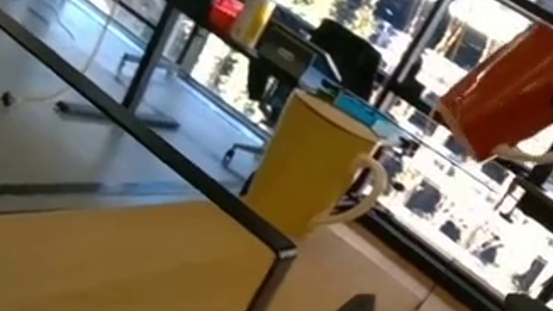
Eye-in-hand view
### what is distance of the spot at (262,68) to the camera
94.5 inches.

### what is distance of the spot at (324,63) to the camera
89.4 inches.

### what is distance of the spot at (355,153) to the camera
20.1 inches.

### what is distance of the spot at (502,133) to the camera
19.5 inches.

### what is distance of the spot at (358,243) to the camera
29.7 inches.

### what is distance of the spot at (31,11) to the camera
143.8 inches.

